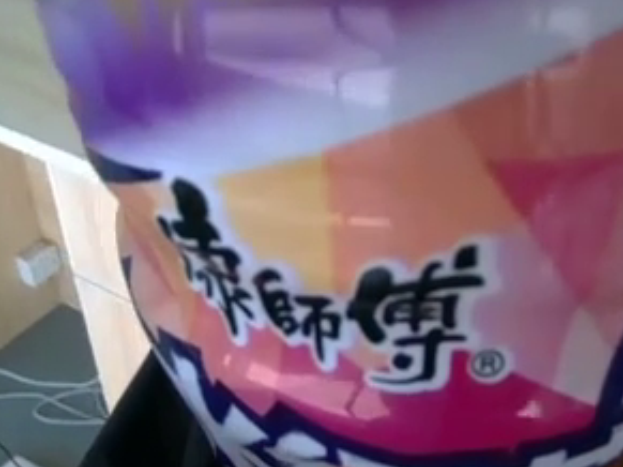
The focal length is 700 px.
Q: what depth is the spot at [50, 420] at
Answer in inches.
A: It's 56.3 inches away.
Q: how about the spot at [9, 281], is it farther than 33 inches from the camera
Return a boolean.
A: True
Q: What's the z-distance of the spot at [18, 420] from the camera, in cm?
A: Around 143.1 centimeters.
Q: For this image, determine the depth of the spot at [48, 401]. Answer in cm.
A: Roughly 146.2 centimeters from the viewpoint.
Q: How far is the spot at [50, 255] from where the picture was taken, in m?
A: It's 1.546 meters away.
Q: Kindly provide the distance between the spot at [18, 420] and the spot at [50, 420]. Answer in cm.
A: Around 6.5 centimeters, point to point.
